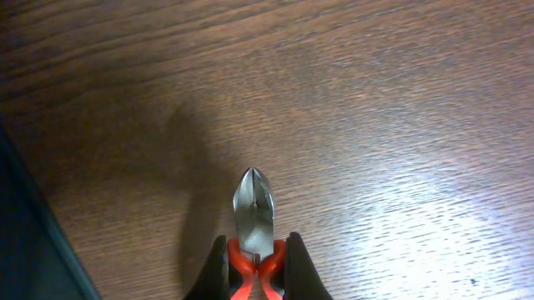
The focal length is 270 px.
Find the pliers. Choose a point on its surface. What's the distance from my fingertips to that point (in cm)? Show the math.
Where the fingertips would meet: pixel (263, 248), depth ≈ 9.5 cm
Pliers: pixel (254, 253), depth ≈ 8.5 cm
Forward = object depth − fingertip depth = 8.5 − 9.5 = -1.0 cm
Right of the fingertips ≈ -0.3 cm
Down from the fingertips ≈ -0.2 cm
Distance = √(forward² + right² + down²) = √((-1.0)² + (-0.3)² + (-0.2)²) = 1.1 cm
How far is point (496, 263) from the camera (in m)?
0.13
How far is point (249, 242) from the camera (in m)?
0.09
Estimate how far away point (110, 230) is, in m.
0.12
